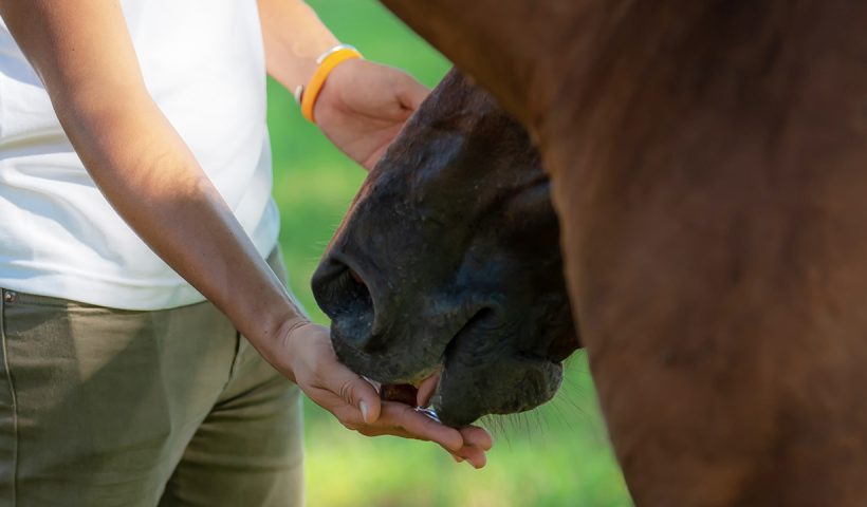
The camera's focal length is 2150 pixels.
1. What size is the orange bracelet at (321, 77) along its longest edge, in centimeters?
The estimated length of the orange bracelet at (321, 77) is 6.5 cm.
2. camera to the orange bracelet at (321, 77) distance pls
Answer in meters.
In camera coordinates, the orange bracelet at (321, 77) has a depth of 1.707 m.
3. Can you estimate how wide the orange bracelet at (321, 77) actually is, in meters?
Width-wise, the orange bracelet at (321, 77) comes in at 0.011 m.
